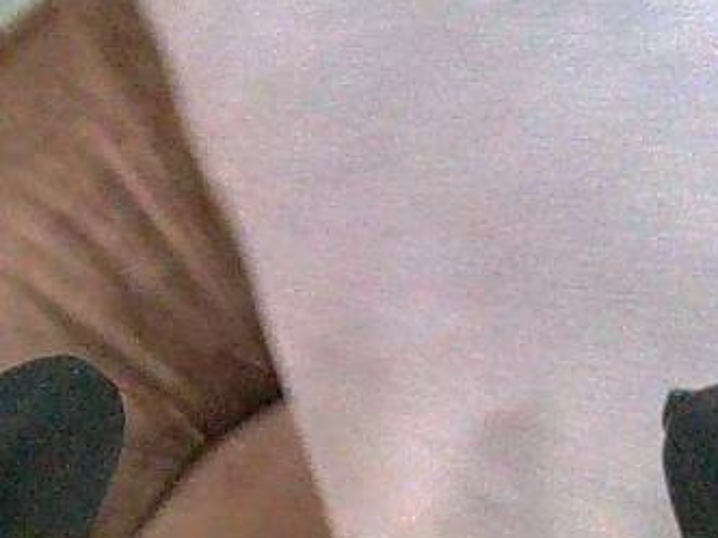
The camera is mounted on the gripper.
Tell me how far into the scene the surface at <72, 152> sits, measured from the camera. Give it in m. Approximately 0.626 m.
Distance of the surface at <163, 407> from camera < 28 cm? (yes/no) no
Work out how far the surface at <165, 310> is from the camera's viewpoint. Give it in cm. The camera is 65.5 cm from the surface at <165, 310>.
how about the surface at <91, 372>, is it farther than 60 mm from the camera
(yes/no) yes
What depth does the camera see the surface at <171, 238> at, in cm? It's roughly 64.9 cm from the lens.
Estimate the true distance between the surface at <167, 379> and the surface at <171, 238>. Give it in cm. Looks like 10.8 cm.
